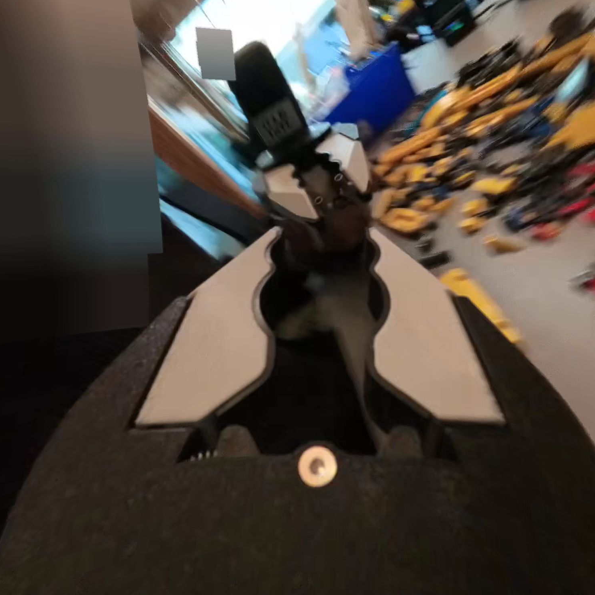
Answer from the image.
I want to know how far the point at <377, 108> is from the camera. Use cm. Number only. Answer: 55.7
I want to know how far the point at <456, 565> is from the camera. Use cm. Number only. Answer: 4.5
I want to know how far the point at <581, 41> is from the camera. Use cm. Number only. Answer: 25.7
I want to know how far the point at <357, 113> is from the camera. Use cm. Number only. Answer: 55.3
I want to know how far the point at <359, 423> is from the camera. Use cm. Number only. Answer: 22.3
